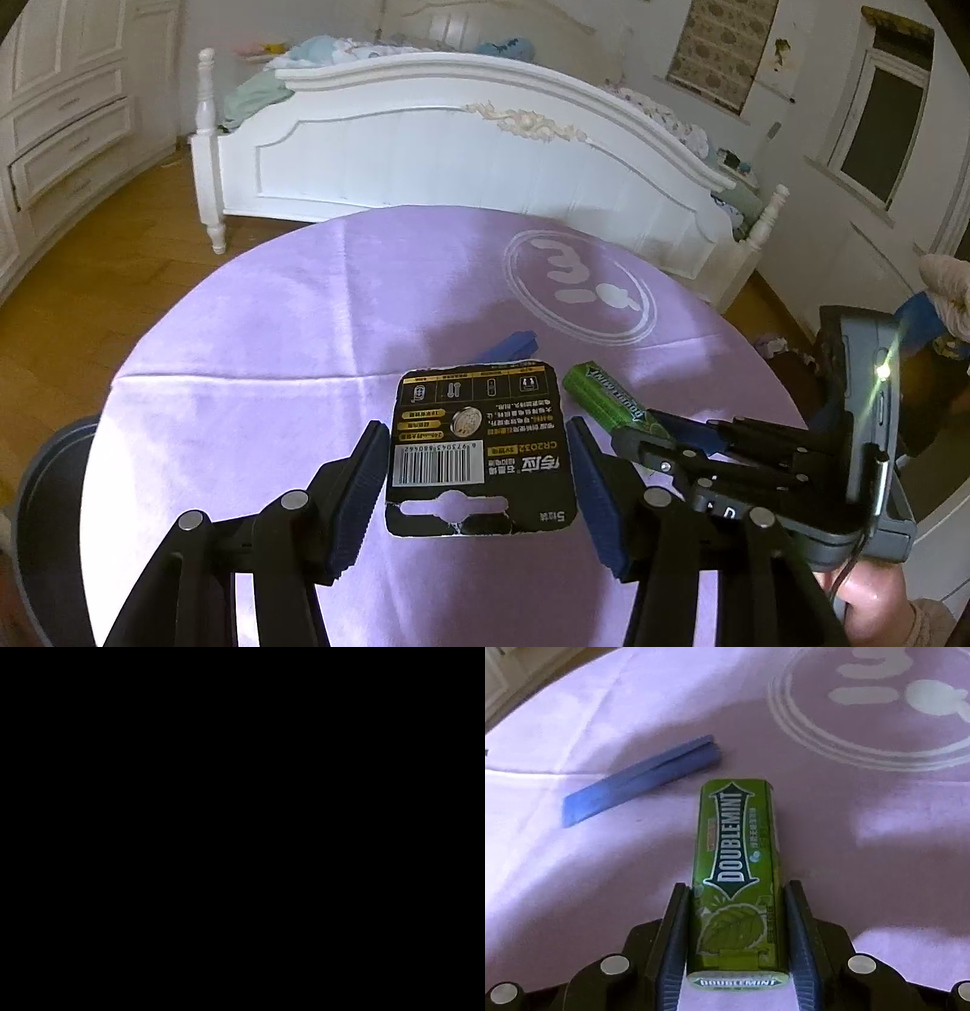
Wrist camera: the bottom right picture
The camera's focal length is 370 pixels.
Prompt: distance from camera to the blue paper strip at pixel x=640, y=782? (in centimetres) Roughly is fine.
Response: 19 centimetres

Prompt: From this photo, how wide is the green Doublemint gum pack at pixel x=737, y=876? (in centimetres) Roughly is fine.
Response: 3 centimetres

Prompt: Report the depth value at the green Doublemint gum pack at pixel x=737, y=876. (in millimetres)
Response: 115 millimetres

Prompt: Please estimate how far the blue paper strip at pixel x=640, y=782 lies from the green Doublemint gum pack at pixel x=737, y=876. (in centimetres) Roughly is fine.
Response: 9 centimetres

